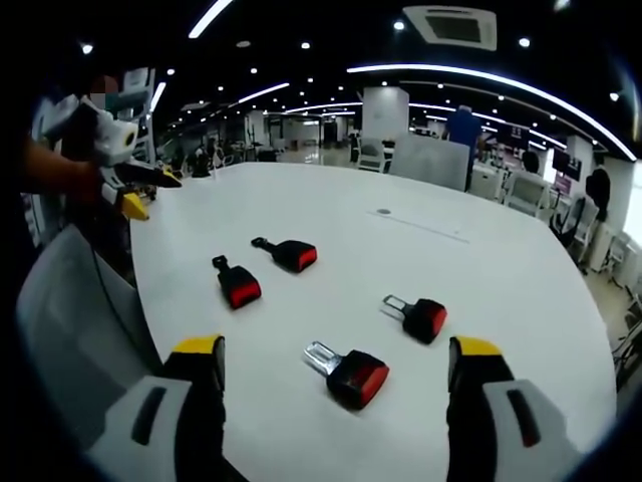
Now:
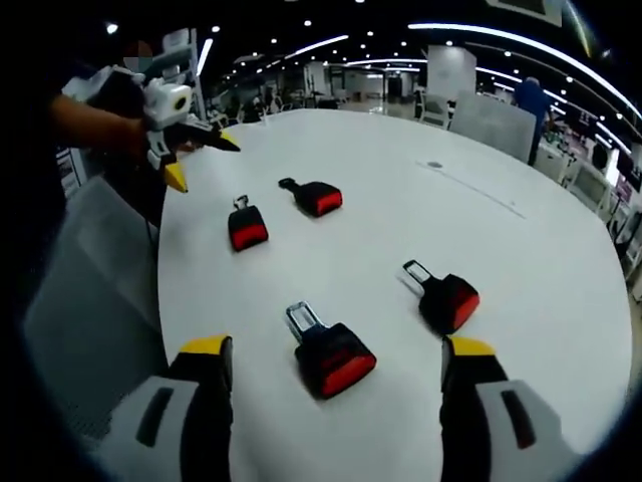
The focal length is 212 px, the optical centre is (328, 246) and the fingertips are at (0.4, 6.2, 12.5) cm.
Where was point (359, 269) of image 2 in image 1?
[348, 309]
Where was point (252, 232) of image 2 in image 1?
[248, 290]
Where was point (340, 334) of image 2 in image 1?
[357, 357]
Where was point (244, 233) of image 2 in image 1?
[240, 291]
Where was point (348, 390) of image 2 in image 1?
[373, 398]
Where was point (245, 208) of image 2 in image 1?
[229, 269]
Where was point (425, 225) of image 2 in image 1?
[389, 266]
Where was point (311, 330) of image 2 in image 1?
[331, 361]
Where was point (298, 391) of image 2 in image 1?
[335, 409]
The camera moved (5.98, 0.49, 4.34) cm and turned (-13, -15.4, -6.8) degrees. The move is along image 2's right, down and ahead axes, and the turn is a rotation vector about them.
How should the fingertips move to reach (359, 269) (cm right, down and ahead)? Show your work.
Same point in image 1: (348, 309)
Lens distortion: small
Without the rotation = (348, 309) rotated by (13, 15.4, 6.8) degrees = (401, 267)
Shift in x = 401 - 359 = 42 px
Pixels from centre = 401 - 328 = 73 px
Depth = (focal length * move right - pixels from centre * move ahead) / shift = (212 * 5.98 - 73 * 4.34) / 42 = (1267.76 - 316.82) / 42 = 950.94 / 42 = 22.6 cm
Right of the camera = (x - centre x) * depth / focal length = (359 - 328) * 22.6 / 212 = 3.3 cm
Down from the camera = (y - centre y) * depth / focal length = (269 - 246) * 22.6 / 212 = 2.5 cm
From the fingertips = (right, down, depth) - fingertips = (3.3, 2.5, 22.6) - (0.4, 6.2, 12.5) = (2.9, -3.7, 10.1) cm
Would the fingertips close on that exact spot? no
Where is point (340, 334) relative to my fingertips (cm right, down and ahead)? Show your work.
Same point in image 1: (357, 357)
Lens distortion: small
Without the rotation = (357, 357) rotated by (13, 15.4, 6.8) degrees = (403, 312)
Shift in x = 403 - 340 = 63 px
Pixels from centre = 403 - 328 = 75 px
Depth = (focal length * move right - pixels from centre * move ahead) / shift = (212 * 5.98 - 75 * 4.34) / 63 = (1267.76 - 325.5) / 63 = 942.26 / 63 = 15.0 cm
Right of the camera ~ 0.9 cm
Down from the camera ~ 6.7 cm
From the fingertips = (right, down, depth) - fingertips = (0.9, 6.7, 15.0) - (0.4, 6.2, 12.5) = (0.5, 0.5, 2.5) cm
Would the fingertips close on that exact spot? no
